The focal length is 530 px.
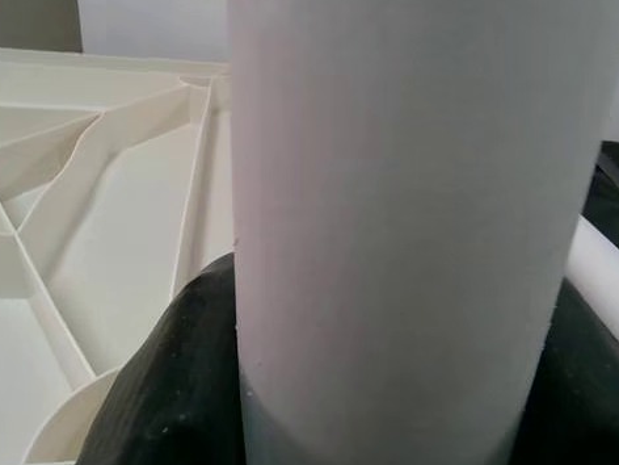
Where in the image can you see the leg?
[421,170]

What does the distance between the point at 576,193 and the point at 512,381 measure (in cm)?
2.1

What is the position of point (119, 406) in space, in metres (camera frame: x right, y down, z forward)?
(-0.020, 0.019, 0.058)

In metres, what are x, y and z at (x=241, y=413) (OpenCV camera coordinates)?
(-0.008, 0.021, 0.064)

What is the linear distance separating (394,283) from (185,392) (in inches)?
0.97

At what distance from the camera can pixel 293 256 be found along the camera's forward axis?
0.05 m

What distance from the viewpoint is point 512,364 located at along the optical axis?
0.185 ft

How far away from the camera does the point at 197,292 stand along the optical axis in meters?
0.07

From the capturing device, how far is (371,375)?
0.05m

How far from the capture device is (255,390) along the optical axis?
2.39 inches

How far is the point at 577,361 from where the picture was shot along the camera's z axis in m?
0.06

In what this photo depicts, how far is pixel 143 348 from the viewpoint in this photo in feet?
0.21

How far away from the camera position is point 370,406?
0.06 m
